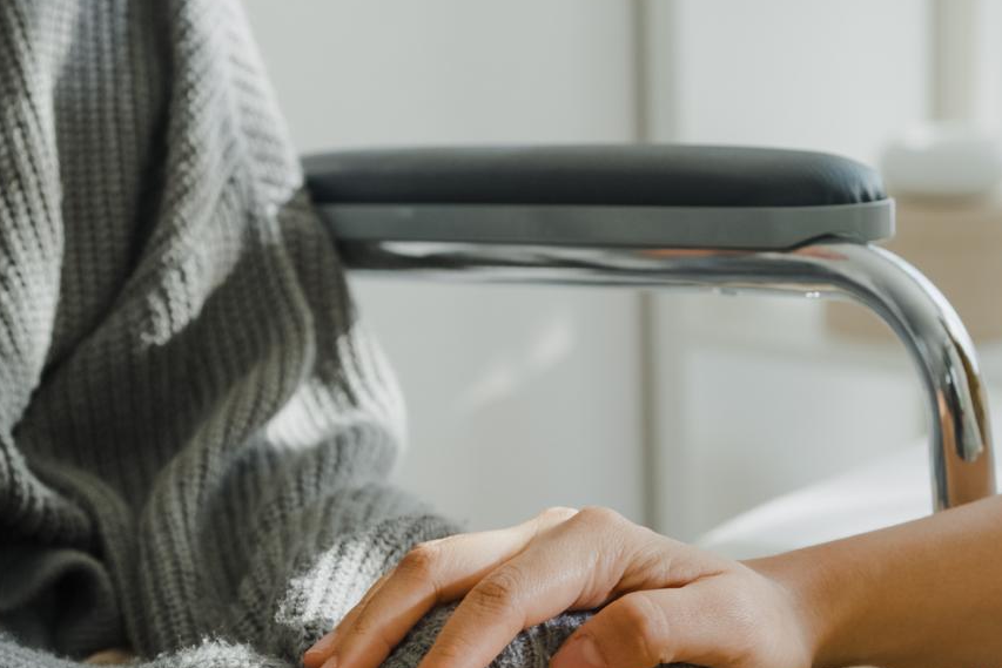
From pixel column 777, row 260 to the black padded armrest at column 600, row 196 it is 0.09 m.
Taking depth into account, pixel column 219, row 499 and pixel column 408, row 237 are 0.16 m apart.
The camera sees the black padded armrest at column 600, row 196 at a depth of 1.41 m.
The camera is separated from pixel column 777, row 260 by 1.38 m.
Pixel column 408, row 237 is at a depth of 1.49 m.
